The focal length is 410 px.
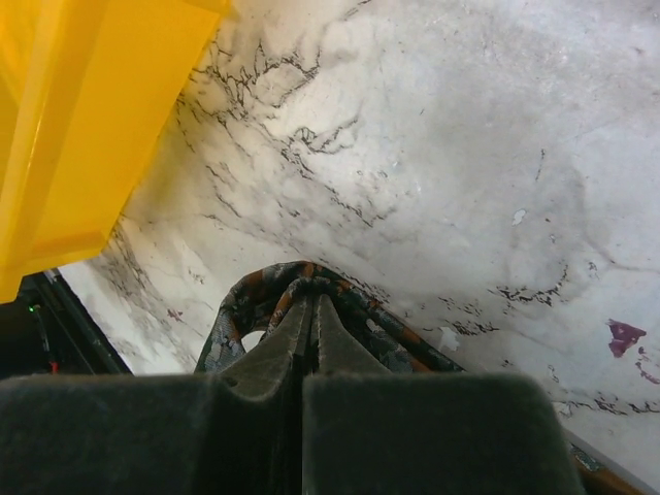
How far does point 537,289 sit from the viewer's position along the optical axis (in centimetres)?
11.0

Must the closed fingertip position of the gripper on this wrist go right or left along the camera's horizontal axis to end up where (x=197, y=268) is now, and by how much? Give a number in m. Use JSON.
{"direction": "left", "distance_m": 0.061}

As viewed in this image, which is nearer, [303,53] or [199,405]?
[199,405]

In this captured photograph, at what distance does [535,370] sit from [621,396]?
0.020 m

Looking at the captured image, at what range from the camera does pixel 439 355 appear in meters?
0.129

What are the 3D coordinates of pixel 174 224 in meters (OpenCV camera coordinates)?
(-0.080, -0.013, 0.204)

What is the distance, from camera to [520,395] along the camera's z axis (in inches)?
1.28

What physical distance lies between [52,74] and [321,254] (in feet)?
0.337

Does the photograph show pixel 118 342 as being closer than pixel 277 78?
No

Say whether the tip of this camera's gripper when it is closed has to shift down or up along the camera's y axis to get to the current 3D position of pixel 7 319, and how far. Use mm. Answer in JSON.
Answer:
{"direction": "down", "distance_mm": 31}

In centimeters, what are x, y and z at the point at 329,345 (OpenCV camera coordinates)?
(-0.1, 2.2, 9.4)

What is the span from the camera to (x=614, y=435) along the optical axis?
0.105 metres

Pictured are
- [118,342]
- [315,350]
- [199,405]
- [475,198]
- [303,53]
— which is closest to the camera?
[199,405]

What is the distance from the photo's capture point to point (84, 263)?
276 mm

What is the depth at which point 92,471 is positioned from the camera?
0.029m

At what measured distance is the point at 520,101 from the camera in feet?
0.340

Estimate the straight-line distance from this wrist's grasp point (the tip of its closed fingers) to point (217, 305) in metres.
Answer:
0.069

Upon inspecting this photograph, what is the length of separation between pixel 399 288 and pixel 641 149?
7.4 centimetres

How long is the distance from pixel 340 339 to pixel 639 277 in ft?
0.240

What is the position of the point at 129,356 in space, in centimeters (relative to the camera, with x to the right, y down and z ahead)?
(-13.3, 6.9, 26.2)

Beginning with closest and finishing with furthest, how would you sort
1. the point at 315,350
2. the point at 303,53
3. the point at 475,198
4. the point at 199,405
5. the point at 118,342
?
the point at 199,405, the point at 315,350, the point at 475,198, the point at 303,53, the point at 118,342

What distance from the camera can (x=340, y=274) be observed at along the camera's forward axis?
0.486 ft

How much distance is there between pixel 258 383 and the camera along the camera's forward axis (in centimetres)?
7.1

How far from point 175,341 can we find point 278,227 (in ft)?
0.360

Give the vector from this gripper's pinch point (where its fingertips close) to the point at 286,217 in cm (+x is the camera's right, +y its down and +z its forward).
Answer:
(-1.3, -3.3, 0.9)

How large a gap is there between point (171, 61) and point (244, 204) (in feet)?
0.204

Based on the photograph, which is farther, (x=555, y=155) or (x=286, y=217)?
(x=286, y=217)
